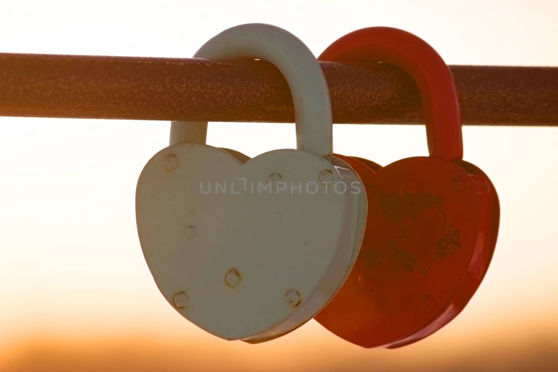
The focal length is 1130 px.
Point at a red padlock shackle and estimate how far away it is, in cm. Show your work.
Position in the image: (420, 72)
Edge pixels: (361, 29), (462, 157)
Apparent span = sqrt((462 - 361)**2 + (157 - 29)**2) = 163 px
Real span ~ 5.7 cm
Distance from the camera = focal length * real span / apparent span = 1130 * 5.7 / 163 = 39.5 cm
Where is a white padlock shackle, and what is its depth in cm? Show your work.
Position in the image: (292, 72)
Edge pixels: (203, 45), (331, 115)
Apparent span = sqrt((331 - 203)**2 + (115 - 45)**2) = 146 px
Real span ~ 4.6 cm
Distance from the camera = focal length * real span / apparent span = 1130 * 4.6 / 146 = 35.6 cm
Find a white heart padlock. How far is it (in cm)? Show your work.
Position in the image: (254, 211)
Edge pixels: (229, 338), (285, 32)
Apparent span = sqrt((285 - 229)**2 + (338 - 32)**2) = 311 px
Real span ~ 9.6 cm
Distance from the camera = focal length * real span / apparent span = 1130 * 9.6 / 311 = 34.9 cm
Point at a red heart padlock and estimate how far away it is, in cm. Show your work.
Position in the image: (413, 212)
Edge pixels: (407, 344), (420, 40)
Apparent span = sqrt((420 - 407)**2 + (344 - 40)**2) = 304 px
Real span ~ 10.3 cm
Distance from the camera = focal length * real span / apparent span = 1130 * 10.3 / 304 = 38.3 cm
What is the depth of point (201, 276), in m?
0.357
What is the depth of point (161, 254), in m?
0.364
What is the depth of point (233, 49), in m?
0.369
